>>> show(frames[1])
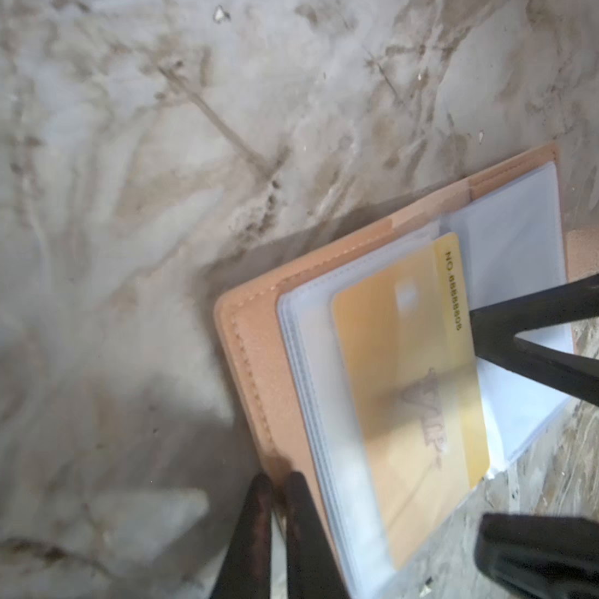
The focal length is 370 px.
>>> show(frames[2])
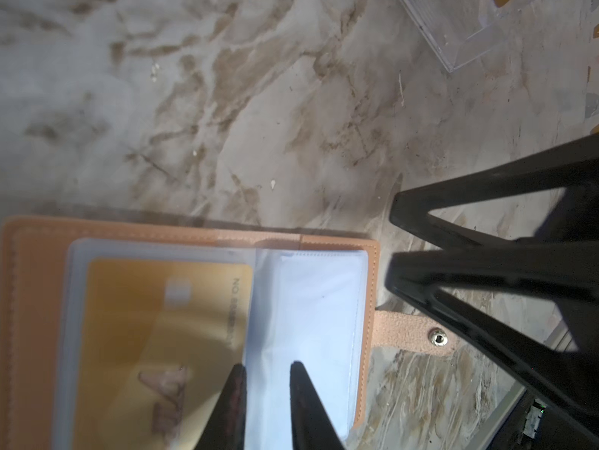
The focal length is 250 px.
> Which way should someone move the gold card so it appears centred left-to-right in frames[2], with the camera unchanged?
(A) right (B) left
A
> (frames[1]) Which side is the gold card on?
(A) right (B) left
A
